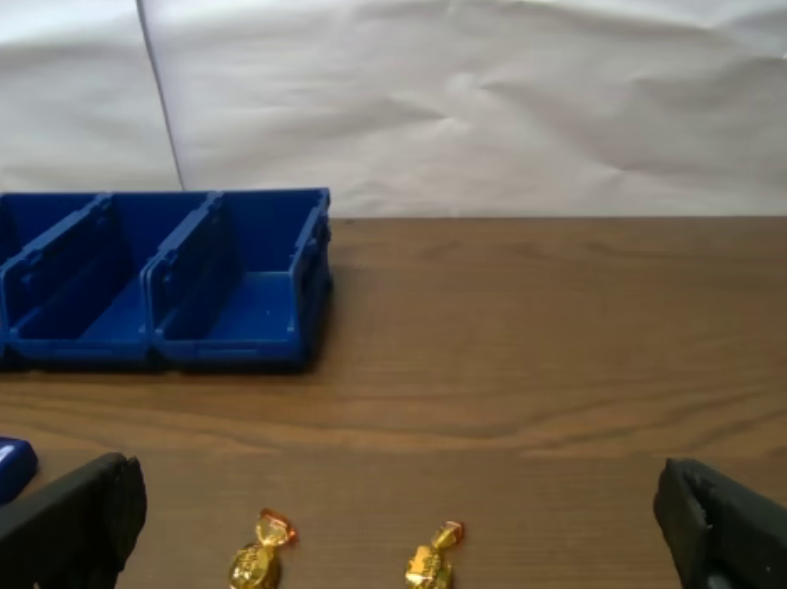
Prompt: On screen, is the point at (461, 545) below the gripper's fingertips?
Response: Yes

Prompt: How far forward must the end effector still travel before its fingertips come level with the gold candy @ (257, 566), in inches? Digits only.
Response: 3.4

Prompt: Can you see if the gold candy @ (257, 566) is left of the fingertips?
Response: Yes

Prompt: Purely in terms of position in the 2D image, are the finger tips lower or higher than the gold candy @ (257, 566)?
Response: Higher

